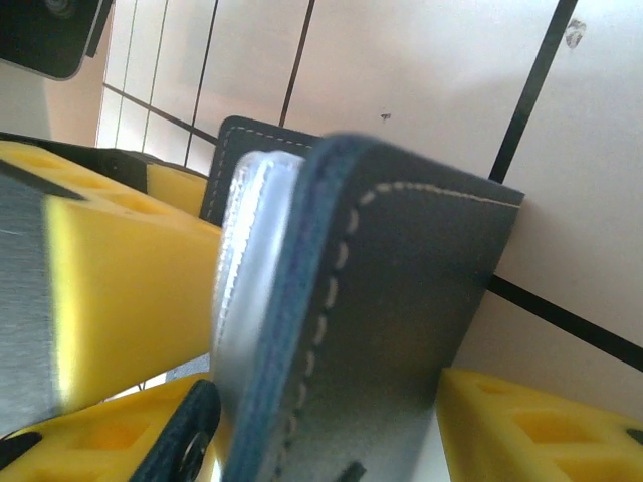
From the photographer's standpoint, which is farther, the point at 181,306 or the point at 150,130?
the point at 150,130

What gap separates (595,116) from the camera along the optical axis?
3.11 inches

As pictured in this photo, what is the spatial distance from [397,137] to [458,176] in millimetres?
61

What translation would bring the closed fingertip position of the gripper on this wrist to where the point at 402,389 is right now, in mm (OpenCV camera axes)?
(14, -6, -15)

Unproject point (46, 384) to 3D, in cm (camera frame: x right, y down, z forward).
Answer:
(-4.3, 2.2, 6.2)

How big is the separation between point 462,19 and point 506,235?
0.192ft

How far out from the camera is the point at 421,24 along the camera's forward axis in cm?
11.3

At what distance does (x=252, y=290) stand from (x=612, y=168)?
0.238 ft

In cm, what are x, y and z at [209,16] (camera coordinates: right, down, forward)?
(-6.6, -13.5, 23.2)

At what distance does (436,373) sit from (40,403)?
0.251 ft

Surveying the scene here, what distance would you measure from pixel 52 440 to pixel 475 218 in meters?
0.080

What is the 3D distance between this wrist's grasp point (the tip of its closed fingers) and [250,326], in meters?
0.035

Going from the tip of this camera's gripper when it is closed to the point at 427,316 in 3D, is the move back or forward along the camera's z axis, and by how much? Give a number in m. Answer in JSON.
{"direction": "back", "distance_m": 0.020}

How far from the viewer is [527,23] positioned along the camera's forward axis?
0.295ft

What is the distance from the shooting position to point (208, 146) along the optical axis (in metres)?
0.224

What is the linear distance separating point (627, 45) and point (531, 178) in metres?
0.029

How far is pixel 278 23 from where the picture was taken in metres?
0.172

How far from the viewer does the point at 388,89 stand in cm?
12.2

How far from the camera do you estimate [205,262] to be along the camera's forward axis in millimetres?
72

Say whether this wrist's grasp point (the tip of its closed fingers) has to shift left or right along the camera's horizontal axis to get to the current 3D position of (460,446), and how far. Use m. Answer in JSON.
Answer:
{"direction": "right", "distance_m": 0.026}

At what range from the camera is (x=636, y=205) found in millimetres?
73

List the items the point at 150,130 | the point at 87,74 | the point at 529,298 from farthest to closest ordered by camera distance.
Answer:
the point at 87,74
the point at 150,130
the point at 529,298

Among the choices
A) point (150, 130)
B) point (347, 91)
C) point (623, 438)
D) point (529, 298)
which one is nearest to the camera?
point (623, 438)

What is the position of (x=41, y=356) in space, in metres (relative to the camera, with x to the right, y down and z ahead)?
(-0.044, 0.017, 0.061)

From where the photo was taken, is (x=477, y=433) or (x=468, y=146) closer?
(x=477, y=433)

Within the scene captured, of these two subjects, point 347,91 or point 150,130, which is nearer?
point 347,91

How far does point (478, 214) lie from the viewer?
0.072 meters
